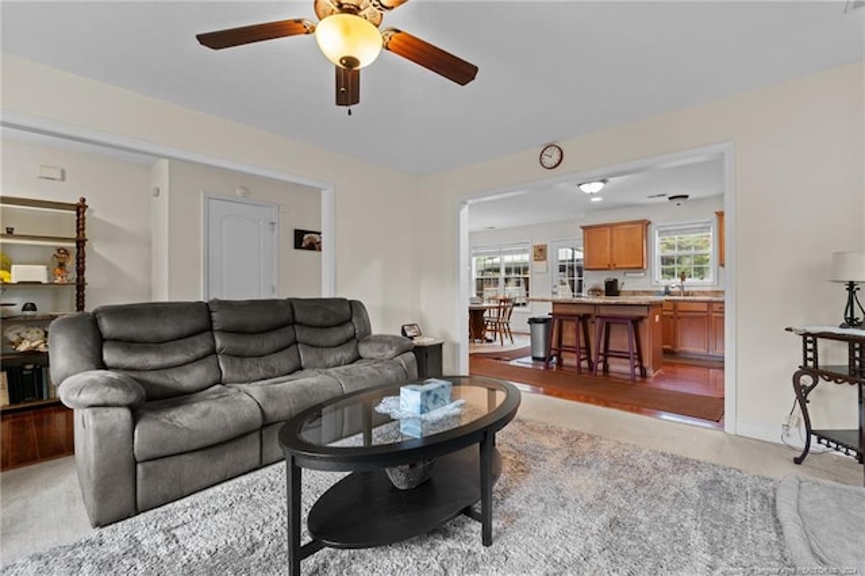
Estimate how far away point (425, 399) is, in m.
1.919
